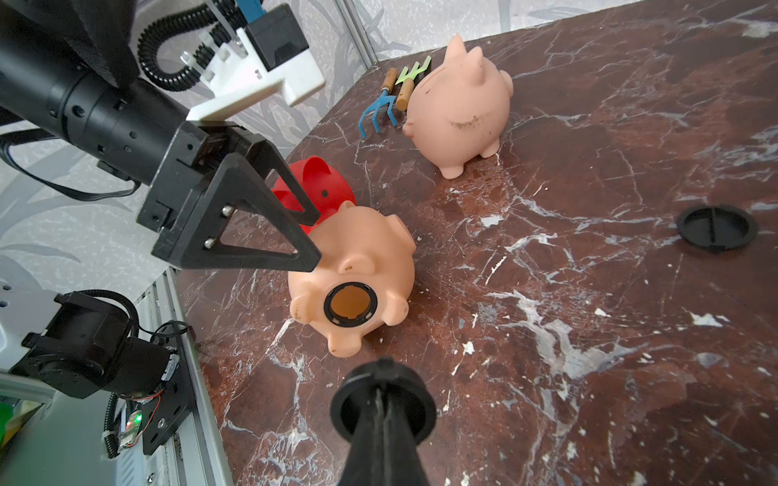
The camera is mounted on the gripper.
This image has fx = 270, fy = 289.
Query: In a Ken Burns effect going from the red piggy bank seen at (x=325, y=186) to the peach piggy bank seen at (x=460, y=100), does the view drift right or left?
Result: right
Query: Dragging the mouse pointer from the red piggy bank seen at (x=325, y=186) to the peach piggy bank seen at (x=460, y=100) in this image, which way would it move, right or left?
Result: right
